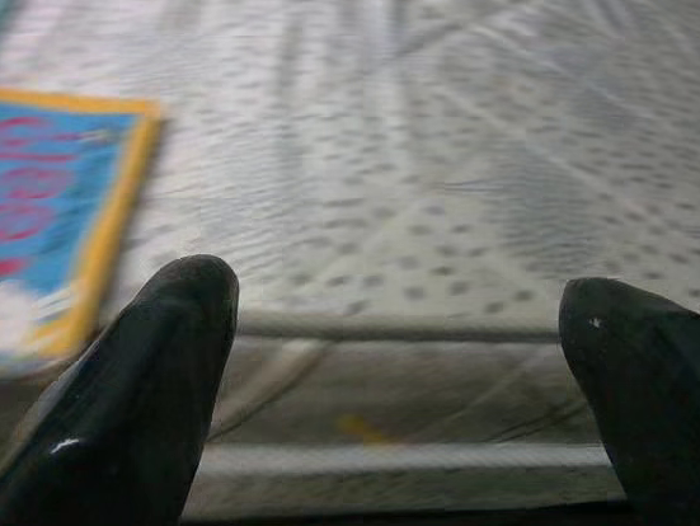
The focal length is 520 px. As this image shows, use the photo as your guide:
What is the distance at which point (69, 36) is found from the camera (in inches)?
12.95

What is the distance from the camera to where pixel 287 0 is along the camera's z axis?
39.1cm

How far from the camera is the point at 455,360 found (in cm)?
22.5

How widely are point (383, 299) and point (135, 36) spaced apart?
0.249 meters

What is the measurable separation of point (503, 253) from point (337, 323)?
3.72 inches

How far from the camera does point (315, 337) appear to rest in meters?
0.219

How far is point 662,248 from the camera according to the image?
0.271 metres

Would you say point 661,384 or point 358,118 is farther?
point 358,118

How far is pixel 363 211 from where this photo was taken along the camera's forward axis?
263mm

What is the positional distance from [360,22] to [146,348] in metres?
0.371

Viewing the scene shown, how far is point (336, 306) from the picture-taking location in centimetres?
22.7

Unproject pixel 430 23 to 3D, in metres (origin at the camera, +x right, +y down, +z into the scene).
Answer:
(0.063, -0.186, 0.395)

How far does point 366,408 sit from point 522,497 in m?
0.158

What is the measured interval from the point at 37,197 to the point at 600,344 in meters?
0.237

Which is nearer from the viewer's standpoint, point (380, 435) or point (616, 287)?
point (616, 287)

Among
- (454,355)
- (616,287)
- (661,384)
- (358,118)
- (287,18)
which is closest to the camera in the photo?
(661,384)

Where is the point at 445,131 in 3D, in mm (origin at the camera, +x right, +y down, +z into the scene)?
(59, -80, 313)

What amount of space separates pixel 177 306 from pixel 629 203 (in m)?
0.287

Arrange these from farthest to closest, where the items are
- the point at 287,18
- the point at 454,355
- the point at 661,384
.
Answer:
the point at 287,18, the point at 454,355, the point at 661,384

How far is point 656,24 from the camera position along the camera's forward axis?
0.450 m

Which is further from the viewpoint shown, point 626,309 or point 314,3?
point 314,3

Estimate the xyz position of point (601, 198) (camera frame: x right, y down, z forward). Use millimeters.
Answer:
(146, -37, 291)

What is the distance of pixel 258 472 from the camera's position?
24.6cm
